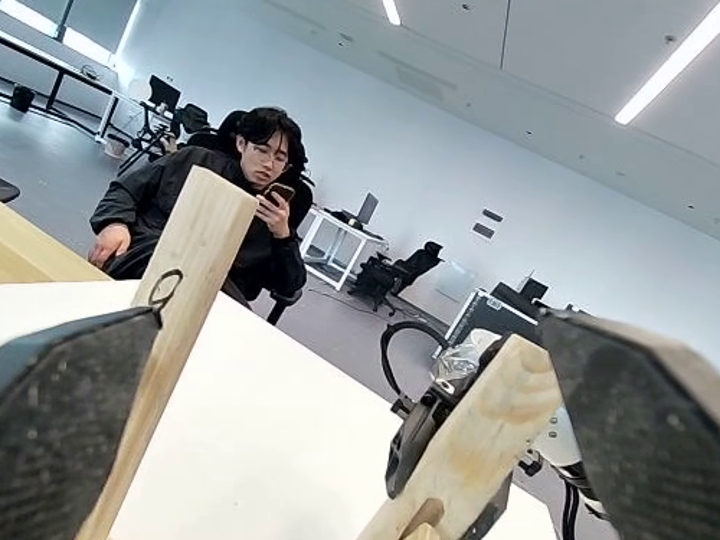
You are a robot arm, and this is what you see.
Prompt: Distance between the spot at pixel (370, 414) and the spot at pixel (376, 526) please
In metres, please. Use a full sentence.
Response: The distance separating the spot at pixel (370, 414) and the spot at pixel (376, 526) is roughly 0.408 m.

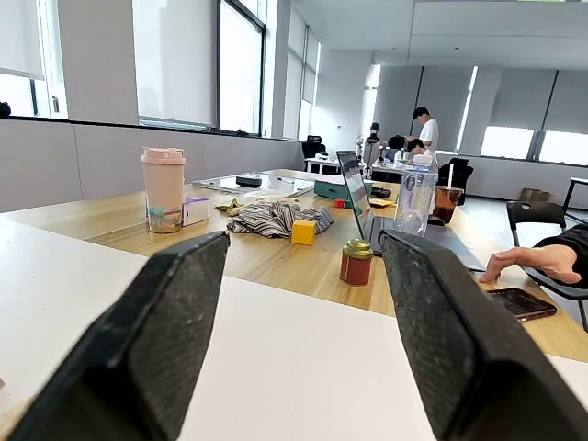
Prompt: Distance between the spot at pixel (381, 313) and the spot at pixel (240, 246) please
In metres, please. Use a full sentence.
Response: The distance separating the spot at pixel (381, 313) and the spot at pixel (240, 246) is roughly 0.310 m.

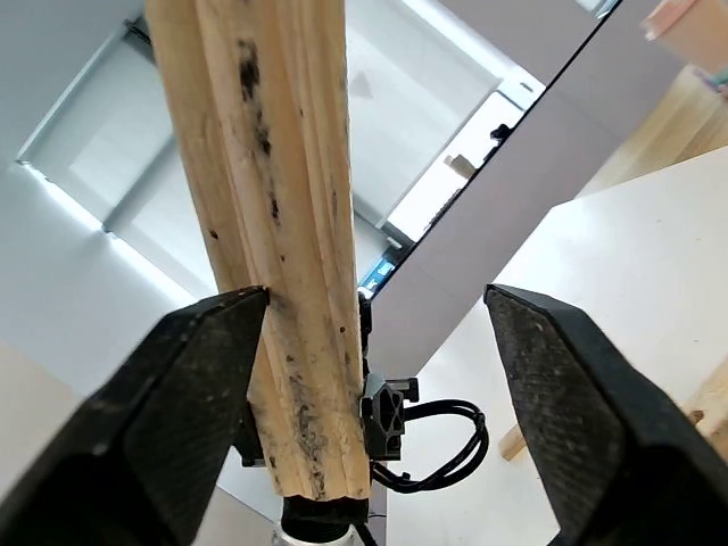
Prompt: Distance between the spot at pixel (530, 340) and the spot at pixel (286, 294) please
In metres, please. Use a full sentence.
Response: The distance separating the spot at pixel (530, 340) and the spot at pixel (286, 294) is roughly 0.067 m.

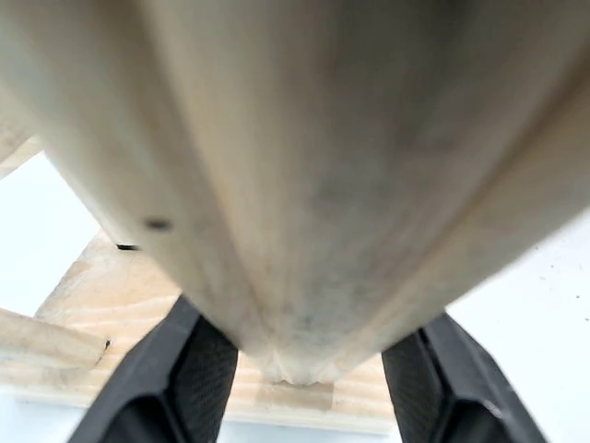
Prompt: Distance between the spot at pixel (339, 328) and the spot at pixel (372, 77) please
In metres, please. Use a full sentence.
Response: The distance separating the spot at pixel (339, 328) and the spot at pixel (372, 77) is roughly 0.050 m.

